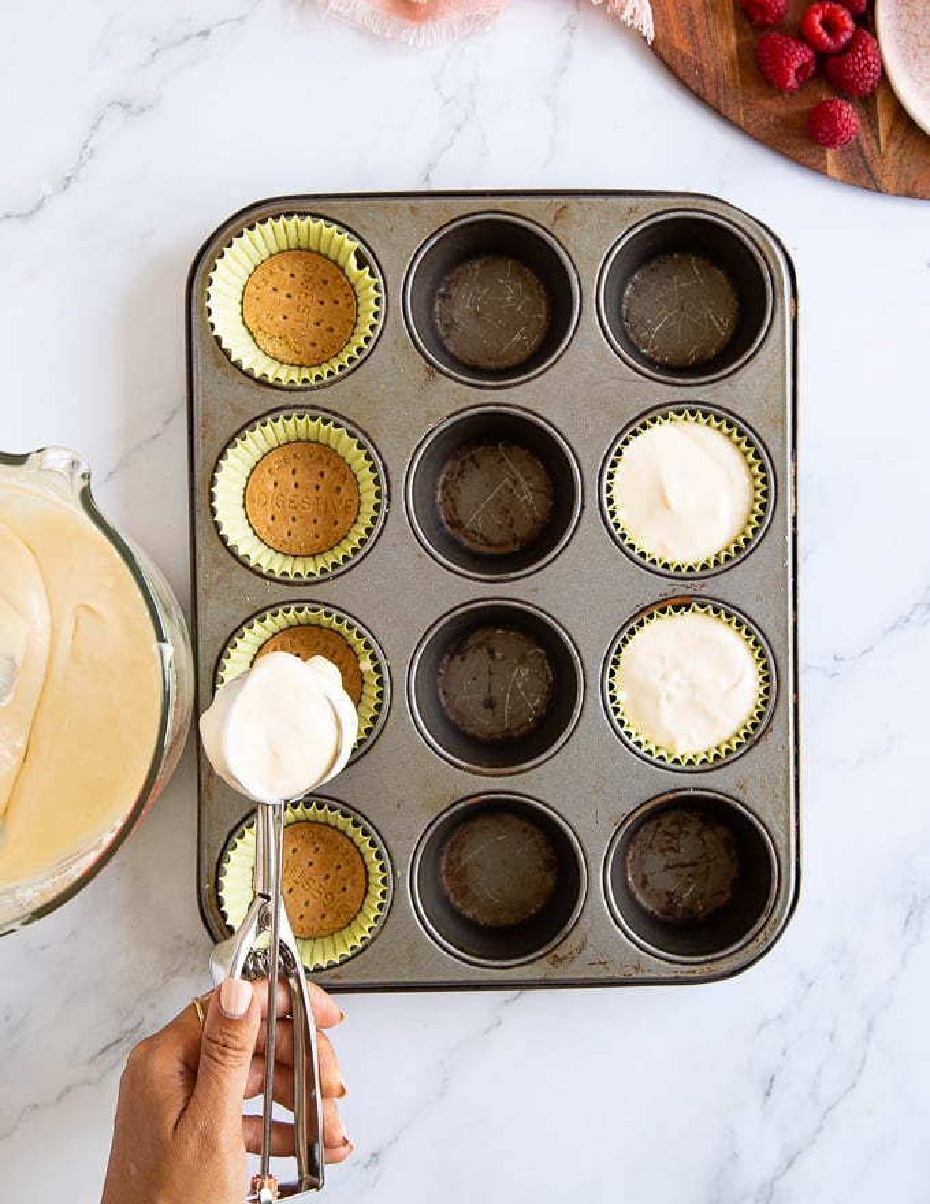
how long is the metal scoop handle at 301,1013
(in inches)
Somewhere around 6.1 inches.
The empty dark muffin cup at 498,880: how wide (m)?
I'd estimate 0.076 meters.
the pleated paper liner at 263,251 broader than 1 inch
yes
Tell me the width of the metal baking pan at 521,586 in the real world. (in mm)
Around 253 millimeters across.
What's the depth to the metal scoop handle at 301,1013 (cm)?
Roughly 62.0 centimeters from the viewpoint.
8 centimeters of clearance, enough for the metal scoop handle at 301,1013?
yes
